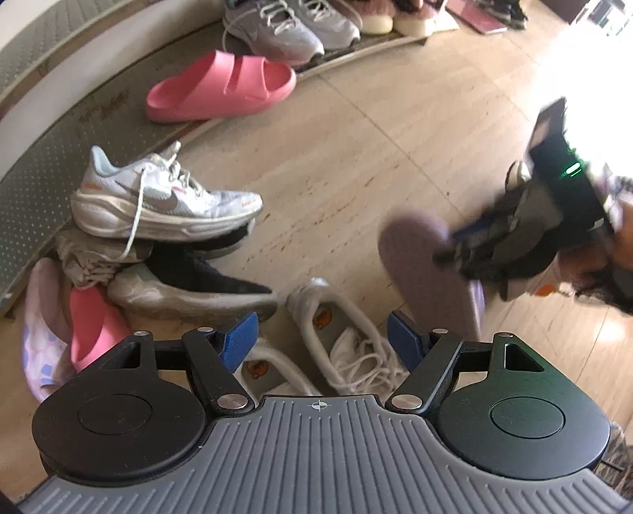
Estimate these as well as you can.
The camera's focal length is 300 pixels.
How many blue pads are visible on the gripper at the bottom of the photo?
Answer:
Two blue pads.
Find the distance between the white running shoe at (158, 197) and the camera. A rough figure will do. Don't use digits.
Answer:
twenty-seven centimetres
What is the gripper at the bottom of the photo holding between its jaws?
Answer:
The gripper at the bottom is not holding anything between its jaws.
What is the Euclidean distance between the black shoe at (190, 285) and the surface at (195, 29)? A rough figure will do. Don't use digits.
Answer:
fifty-nine centimetres
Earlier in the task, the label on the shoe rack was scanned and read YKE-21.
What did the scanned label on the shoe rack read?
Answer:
The label on the shoe rack read YKE-21.
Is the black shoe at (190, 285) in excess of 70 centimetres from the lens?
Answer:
no
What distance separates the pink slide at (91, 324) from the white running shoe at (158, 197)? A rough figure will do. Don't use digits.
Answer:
twenty-four centimetres
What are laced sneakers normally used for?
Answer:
They are worn on the feet for walking, running or exercise.
